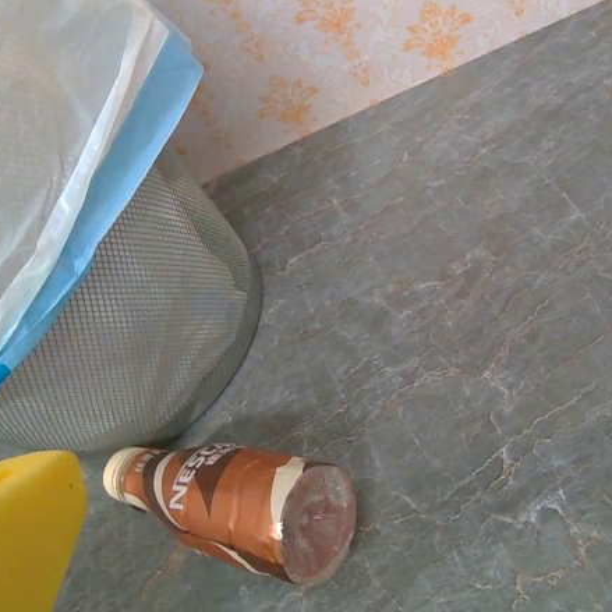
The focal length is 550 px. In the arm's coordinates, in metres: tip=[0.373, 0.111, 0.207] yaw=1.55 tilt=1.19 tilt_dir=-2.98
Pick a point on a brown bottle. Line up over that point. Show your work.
Brown bottle: pixel (268, 513)
Going straight down, the gripper lands: below the image
Error right in the image ≈ -0.098 m
Error up in the image ≈ 0.038 m
Image right, in the arm's axes = (cos(yaw), sin(yaw)) = (cos(1.55), sin(1.55)) = (0.021, 1.000)
Image up, in the arm's axes = (-sin(yaw), cos(yaw)) = (-1.000, 0.021)
Move = error right × image right + error up × image up = -0.098 × (0.021, 1.000) + 0.038 × (-1.000, 0.021) = (-0.040, -0.097) m
New position = tip + move = (0.373, 0.111) + (-0.040, -0.097) = (0.333, 0.014) m
Length of the move = √((-0.040)² + (-0.097)²) = 0.105 m
Lined up before the move (within 0.02 m)? 0.105 ≥ 0.02, so no
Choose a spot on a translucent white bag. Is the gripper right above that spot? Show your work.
Translucent white bag: pixel (29, 48)
Going straight down, the gripper lands: below the image
Error right in the image ≈ -0.126 m
Error up in the image ≈ 0.179 m
Image right, in the arm's axes = (cos(yaw), sin(yaw)) = (cos(1.55), sin(1.55)) = (0.021, 1.000)
Image up, in the arm's axes = (-sin(yaw), cos(yaw)) = (-1.000, 0.021)
Move = error right × image right + error up × image up = -0.126 × (0.021, 1.000) + 0.179 × (-1.000, 0.021) = (-0.182, -0.122) m
New position = tip + move = (0.373, 0.111) + (-0.182, -0.122) = (0.191, -0.011) m
Length of the move = √((-0.182)² + (-0.122)²) = 0.219 m
Lined up (within 0.02 m)? 0.219 ≥ 0.02, so no
